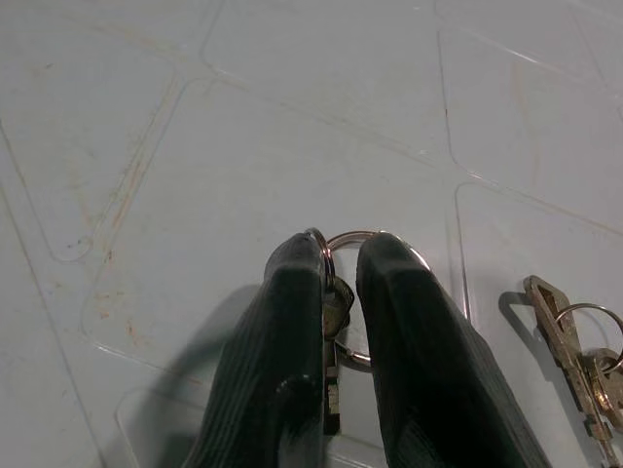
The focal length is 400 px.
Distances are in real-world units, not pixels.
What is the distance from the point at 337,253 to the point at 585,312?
91mm

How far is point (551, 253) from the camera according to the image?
151 mm

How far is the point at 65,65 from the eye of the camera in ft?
0.45

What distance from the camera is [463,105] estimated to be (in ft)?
0.61

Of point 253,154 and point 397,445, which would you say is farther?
point 253,154

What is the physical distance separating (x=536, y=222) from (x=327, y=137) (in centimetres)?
9.1

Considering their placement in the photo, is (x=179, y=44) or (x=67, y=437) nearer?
(x=67, y=437)

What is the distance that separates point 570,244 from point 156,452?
16.2 centimetres

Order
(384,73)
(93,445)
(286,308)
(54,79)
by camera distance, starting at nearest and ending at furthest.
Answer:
(286,308), (93,445), (54,79), (384,73)

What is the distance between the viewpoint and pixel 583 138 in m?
0.20

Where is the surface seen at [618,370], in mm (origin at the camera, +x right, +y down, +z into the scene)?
(94, 43, 119)

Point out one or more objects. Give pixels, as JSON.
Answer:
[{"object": "silver key ring", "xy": [348, 237]}]

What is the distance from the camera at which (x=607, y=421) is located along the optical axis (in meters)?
0.11

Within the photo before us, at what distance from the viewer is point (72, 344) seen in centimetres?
9.7

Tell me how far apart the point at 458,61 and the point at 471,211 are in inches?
3.60

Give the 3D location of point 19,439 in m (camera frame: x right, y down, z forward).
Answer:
(-0.063, 0.045, 0.086)

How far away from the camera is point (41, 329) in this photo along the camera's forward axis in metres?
0.10

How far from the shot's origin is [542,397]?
0.12m
